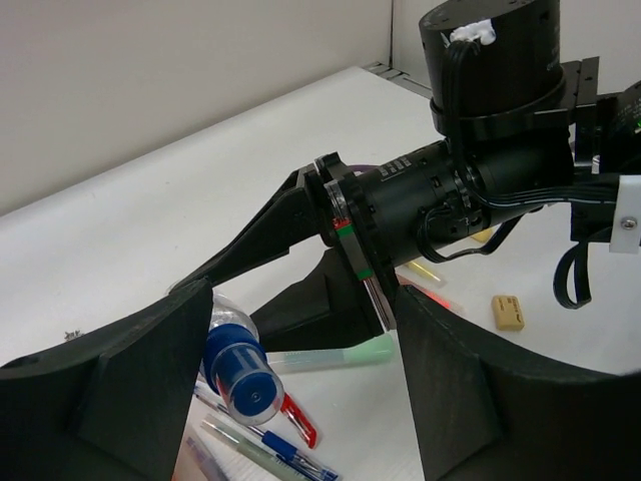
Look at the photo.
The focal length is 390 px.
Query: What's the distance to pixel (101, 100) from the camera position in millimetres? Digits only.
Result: 527
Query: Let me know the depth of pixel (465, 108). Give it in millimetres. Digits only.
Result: 179
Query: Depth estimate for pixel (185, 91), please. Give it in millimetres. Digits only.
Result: 594
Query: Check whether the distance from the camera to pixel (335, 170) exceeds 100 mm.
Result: yes
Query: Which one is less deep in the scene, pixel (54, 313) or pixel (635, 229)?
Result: pixel (635, 229)
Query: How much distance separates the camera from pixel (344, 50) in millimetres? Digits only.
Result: 739
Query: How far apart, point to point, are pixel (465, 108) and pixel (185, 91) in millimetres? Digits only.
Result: 523
